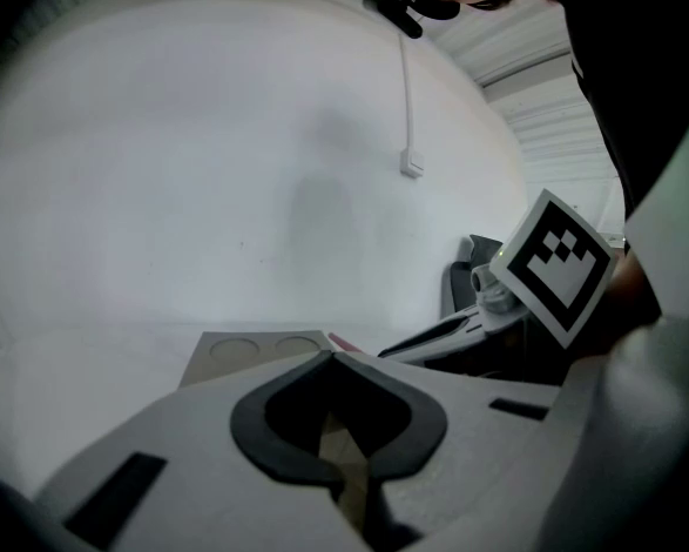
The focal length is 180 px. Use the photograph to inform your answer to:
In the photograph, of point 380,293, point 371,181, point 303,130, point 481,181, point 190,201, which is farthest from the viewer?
point 481,181

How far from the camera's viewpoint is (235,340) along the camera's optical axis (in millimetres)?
276

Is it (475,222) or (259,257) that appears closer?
(259,257)

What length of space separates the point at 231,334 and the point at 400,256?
577mm

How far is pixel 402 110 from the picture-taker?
1.771 ft

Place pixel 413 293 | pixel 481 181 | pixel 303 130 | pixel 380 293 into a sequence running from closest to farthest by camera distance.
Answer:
pixel 303 130, pixel 380 293, pixel 413 293, pixel 481 181

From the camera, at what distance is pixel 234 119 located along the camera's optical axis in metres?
0.33

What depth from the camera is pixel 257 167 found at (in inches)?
15.29

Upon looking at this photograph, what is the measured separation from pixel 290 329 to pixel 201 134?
59.7 centimetres

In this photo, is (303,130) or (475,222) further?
(475,222)

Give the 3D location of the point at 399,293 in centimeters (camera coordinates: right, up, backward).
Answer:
(21.2, -6.6, -66.8)

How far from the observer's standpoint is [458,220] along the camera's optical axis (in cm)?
77.1

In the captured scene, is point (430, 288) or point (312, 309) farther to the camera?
point (430, 288)

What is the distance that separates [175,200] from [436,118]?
1.09 meters

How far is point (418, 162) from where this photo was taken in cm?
55.5

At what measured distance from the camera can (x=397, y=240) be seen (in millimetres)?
620

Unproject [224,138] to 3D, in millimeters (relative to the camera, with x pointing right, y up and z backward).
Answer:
(-315, 367, -331)

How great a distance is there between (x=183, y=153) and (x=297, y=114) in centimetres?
34.2

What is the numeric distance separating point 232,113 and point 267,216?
327 millimetres

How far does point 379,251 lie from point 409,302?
25.9 centimetres

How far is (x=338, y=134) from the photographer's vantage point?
1.509 ft

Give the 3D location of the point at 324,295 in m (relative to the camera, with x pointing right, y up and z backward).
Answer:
(-0.061, -0.060, -0.535)

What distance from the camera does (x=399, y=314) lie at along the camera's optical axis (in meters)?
0.69
